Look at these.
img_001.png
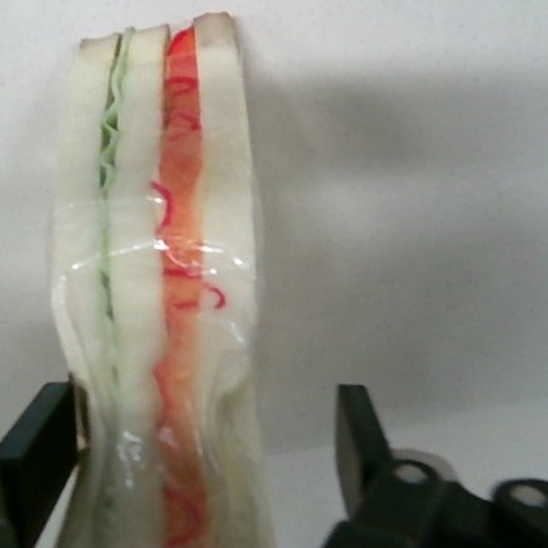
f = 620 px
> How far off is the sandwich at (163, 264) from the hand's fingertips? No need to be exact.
about 48 mm
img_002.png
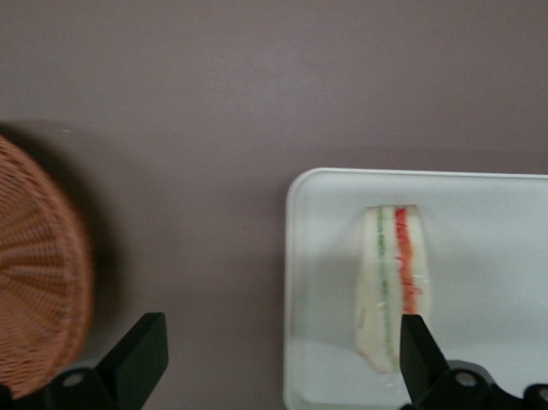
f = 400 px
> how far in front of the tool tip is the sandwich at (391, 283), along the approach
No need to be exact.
about 187 mm
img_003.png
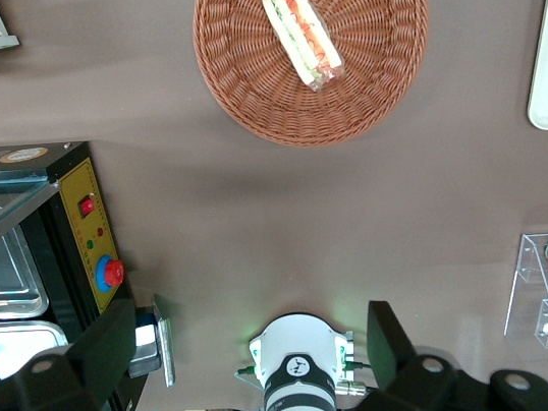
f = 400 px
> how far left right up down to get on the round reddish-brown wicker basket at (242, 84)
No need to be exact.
left 45 mm; up 121 mm
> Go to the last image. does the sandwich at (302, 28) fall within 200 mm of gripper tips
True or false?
false
